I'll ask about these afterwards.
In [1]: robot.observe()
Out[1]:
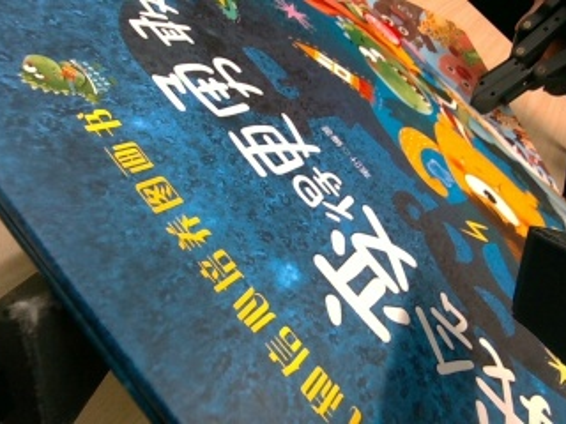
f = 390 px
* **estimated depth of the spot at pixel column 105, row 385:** 13.4 cm
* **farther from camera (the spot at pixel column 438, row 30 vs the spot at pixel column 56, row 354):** the spot at pixel column 438, row 30
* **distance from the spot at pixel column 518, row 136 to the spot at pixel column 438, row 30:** 12.5 cm
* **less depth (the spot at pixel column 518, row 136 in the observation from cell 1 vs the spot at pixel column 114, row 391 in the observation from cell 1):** the spot at pixel column 114, row 391 in the observation from cell 1
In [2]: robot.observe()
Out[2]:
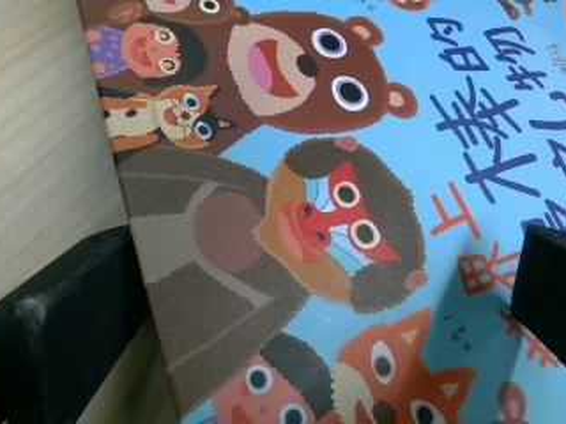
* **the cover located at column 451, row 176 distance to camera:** 9.8 cm
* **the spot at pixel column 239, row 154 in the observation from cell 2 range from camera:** 8.5 cm
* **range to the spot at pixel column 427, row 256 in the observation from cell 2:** 8.8 cm
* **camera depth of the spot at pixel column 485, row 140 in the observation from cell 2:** 10.6 cm
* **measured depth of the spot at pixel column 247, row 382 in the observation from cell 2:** 7.0 cm
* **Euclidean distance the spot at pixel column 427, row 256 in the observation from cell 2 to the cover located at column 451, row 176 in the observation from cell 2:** 2.5 cm
